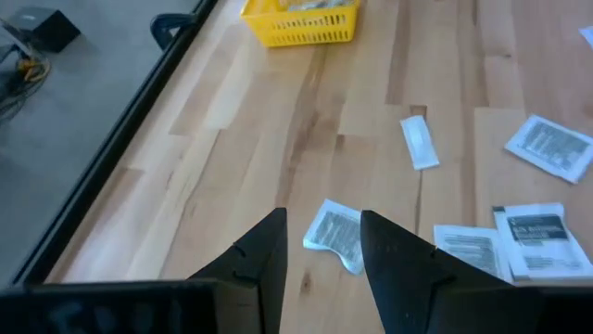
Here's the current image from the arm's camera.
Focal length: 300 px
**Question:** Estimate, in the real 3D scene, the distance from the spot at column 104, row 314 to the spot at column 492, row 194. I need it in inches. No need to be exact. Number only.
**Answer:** 11

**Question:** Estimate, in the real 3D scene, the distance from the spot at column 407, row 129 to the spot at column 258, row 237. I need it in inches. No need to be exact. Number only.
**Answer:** 10

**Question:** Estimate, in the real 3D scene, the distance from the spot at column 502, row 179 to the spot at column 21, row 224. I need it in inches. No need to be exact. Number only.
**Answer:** 84

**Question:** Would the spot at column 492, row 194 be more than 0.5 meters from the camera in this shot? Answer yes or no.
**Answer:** No.

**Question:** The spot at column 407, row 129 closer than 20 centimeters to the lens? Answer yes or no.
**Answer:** No.

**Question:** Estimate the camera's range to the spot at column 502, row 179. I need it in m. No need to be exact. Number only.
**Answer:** 0.25

